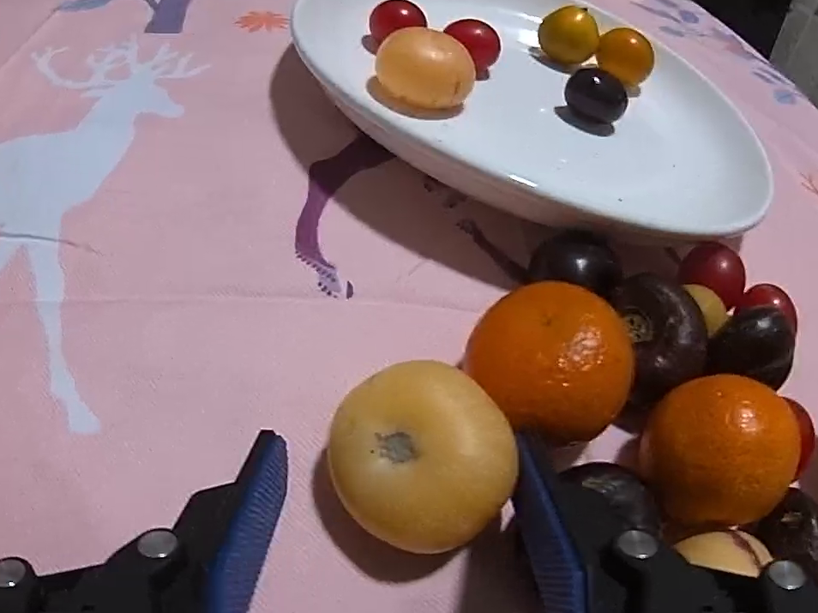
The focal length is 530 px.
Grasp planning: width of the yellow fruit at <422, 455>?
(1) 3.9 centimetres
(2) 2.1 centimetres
(1) 3.9 centimetres
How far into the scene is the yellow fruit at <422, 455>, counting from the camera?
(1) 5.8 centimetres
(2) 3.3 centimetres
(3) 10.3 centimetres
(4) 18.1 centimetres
(3) 10.3 centimetres
